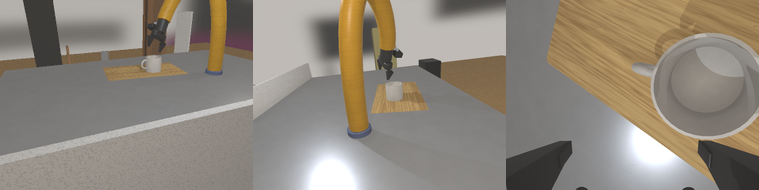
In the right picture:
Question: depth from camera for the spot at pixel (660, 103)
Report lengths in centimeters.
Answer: around 16.4 centimeters

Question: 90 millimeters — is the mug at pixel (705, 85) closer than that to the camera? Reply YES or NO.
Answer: NO

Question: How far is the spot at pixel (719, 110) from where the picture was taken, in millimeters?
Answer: around 200 millimeters

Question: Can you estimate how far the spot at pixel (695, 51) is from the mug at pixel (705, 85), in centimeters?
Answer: around 4.5 centimeters

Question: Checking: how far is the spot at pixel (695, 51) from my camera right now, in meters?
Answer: around 0.201 meters

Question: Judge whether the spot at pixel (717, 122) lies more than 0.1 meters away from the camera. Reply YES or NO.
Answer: YES

